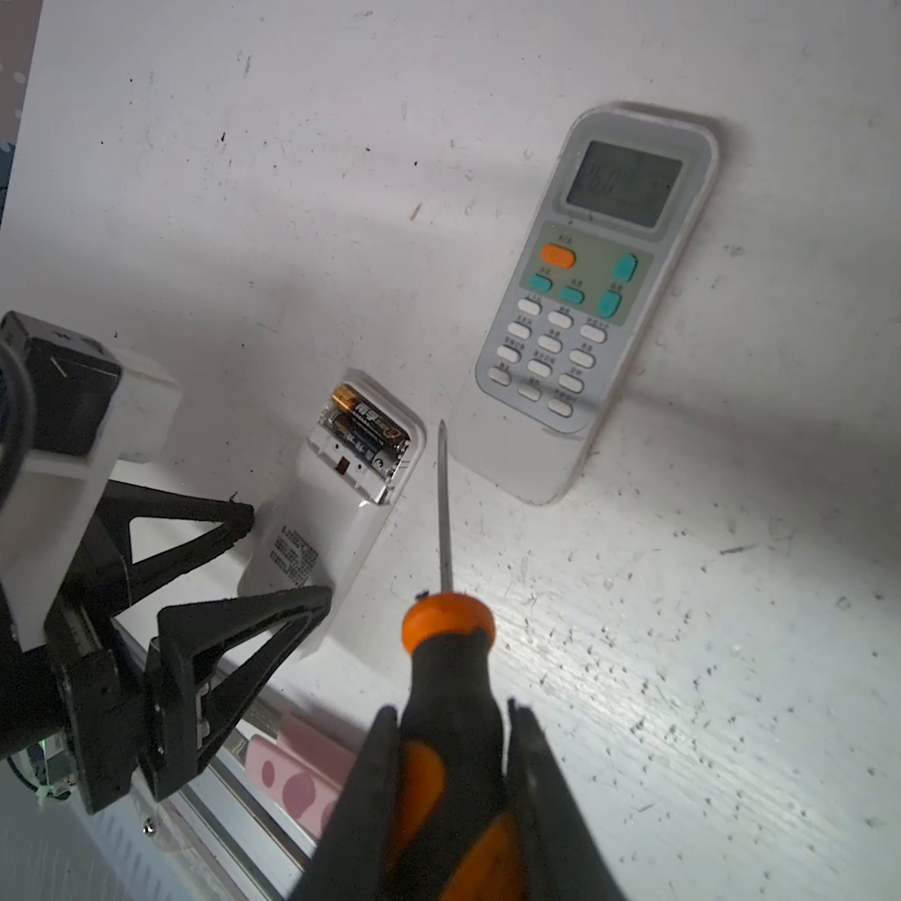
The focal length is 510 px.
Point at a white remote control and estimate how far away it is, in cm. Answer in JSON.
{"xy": [621, 204], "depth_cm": 17.8}
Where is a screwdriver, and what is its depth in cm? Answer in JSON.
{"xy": [456, 858], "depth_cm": 6.6}
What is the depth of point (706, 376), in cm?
17.8
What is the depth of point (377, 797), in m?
0.070
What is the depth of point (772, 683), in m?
0.166
